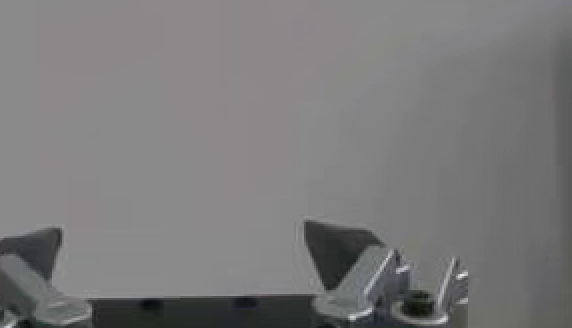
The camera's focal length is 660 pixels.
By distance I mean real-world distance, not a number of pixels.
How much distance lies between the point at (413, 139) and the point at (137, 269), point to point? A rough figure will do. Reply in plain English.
The distance from the point at (413, 139) to the point at (137, 269) is 325 mm.
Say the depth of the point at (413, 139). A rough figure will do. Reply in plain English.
The camera is separated from the point at (413, 139) by 745 mm.
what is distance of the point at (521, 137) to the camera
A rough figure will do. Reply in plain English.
The range from the camera to the point at (521, 137) is 779 mm.
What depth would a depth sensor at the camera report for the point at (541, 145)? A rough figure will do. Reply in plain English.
The point at (541, 145) has a depth from the camera of 786 mm.
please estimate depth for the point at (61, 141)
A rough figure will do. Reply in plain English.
The range from the camera to the point at (61, 141) is 646 mm.
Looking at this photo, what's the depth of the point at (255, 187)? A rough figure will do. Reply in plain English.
The distance from the camera to the point at (255, 187) comes out to 700 mm.
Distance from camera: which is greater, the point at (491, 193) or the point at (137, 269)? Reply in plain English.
As for the point at (491, 193) and the point at (137, 269), the farther away is the point at (491, 193).
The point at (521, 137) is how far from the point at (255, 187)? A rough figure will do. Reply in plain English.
The Euclidean distance from the point at (255, 187) to the point at (521, 137) measures 303 mm.
